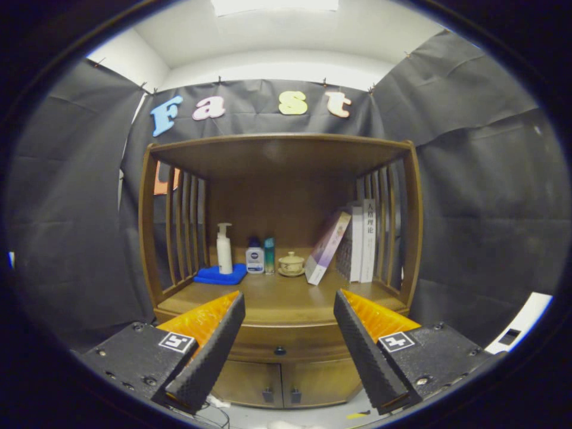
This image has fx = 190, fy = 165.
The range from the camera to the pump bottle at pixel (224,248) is 57.3 cm.
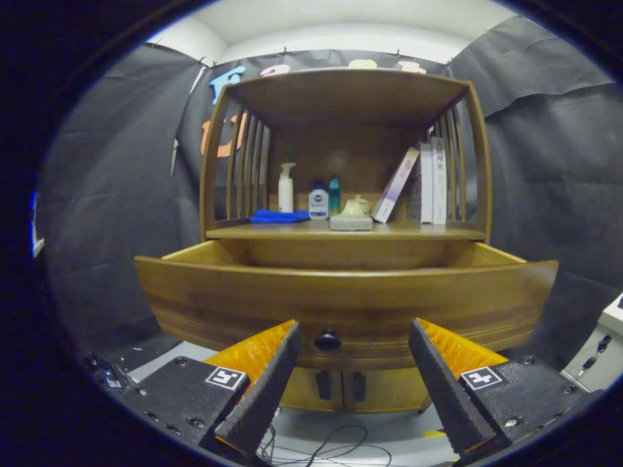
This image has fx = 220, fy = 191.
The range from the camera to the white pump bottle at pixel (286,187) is 64.0 cm.
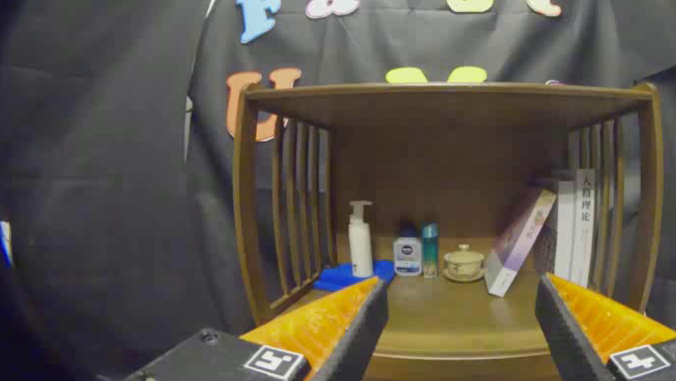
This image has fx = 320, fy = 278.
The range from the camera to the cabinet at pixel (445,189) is 66.3 cm.
